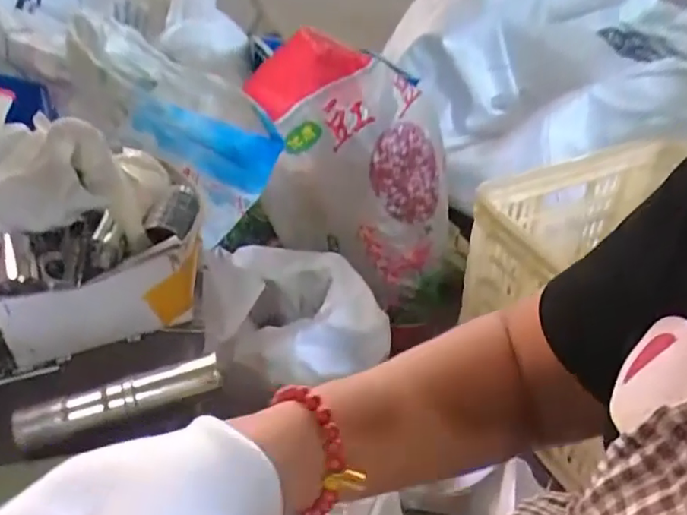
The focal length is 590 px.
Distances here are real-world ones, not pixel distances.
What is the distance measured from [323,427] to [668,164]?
859mm

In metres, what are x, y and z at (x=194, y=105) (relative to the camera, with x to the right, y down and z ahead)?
(-0.230, -0.235, 0.907)

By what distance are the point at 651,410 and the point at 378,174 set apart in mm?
846

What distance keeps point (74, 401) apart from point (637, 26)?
2.150 meters

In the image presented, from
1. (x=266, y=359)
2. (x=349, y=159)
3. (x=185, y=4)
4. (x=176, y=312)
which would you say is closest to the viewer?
(x=176, y=312)

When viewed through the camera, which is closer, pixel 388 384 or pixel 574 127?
pixel 388 384

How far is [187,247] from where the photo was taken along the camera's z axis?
41.4cm

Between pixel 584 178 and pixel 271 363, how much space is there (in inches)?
20.28

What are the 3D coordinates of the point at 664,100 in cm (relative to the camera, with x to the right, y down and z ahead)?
(77.7, -38.0, 142.6)

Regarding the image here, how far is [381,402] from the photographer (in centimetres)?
31.4

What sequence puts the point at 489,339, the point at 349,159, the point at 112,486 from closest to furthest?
the point at 112,486, the point at 489,339, the point at 349,159

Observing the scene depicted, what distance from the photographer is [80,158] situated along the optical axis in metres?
0.387

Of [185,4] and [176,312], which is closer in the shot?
[176,312]

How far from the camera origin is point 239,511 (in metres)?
0.238

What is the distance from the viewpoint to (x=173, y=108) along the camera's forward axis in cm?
70.0

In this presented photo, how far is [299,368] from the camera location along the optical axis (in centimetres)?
82.5

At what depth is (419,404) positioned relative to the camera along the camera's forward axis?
32.7cm

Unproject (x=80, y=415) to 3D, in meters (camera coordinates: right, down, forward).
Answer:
(-0.157, 0.094, 0.350)

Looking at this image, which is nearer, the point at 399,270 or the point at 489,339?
the point at 489,339

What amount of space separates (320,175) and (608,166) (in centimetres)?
46.0

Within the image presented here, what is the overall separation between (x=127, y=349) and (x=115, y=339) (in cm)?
1.1

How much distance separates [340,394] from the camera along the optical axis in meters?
0.302

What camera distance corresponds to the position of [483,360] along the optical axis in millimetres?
372
